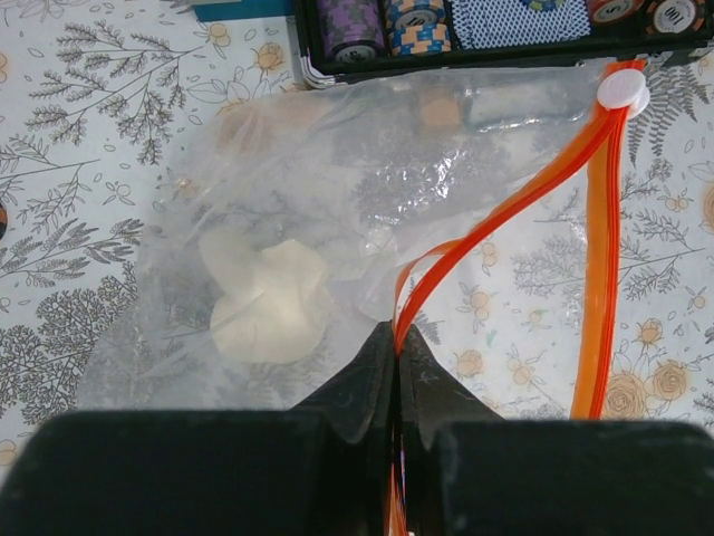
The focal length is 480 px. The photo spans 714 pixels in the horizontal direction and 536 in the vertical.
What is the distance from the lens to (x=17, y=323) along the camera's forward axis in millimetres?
314

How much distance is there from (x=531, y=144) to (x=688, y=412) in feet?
0.752

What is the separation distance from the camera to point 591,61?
0.312 m

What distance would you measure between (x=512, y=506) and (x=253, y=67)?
13.83 inches

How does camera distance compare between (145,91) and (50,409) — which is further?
(145,91)

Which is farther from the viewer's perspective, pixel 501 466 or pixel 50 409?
pixel 50 409

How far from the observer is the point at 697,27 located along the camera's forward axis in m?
0.324

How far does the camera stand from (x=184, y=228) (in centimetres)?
32.4

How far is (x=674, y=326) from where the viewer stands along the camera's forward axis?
0.333 metres

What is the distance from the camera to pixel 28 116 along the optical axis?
0.326m

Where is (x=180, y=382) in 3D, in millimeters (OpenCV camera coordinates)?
(-111, 73, 315)

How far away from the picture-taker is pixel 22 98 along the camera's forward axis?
327 millimetres

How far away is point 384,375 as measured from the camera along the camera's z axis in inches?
3.89

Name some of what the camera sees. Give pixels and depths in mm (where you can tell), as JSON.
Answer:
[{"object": "black chip case", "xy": [509, 58], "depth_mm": 309}, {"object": "clear floppy plastic zip-top bag", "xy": [263, 201]}]

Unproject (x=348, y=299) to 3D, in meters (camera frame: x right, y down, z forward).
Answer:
(-0.005, 0.021, 0.324)

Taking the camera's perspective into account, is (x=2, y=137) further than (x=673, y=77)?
No

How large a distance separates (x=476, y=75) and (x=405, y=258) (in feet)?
0.422

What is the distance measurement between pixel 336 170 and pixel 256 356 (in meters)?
0.135
